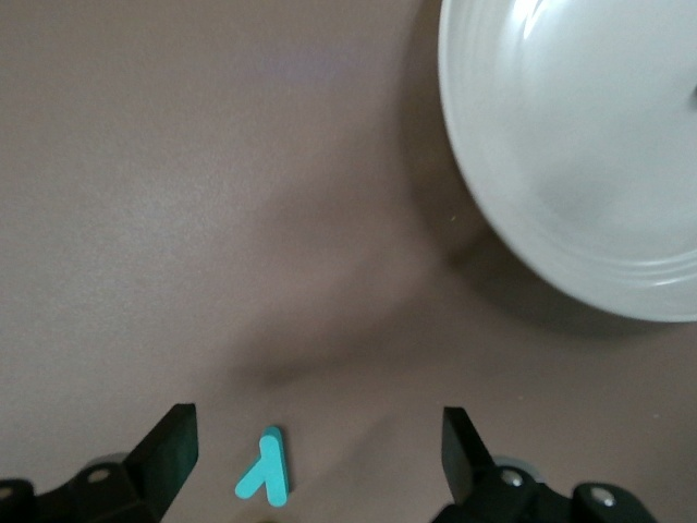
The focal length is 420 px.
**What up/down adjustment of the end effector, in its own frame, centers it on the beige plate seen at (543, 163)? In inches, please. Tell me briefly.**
Move 3.9 inches up.

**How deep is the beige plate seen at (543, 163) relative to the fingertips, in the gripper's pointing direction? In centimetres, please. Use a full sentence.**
The forward distance from the fingertips along the approach axis to the beige plate seen at (543, 163) is 2.1 centimetres.

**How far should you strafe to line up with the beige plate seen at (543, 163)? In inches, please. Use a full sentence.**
For the fingers to line up with the beige plate seen at (543, 163), the hand should shift 3.6 inches to the right.

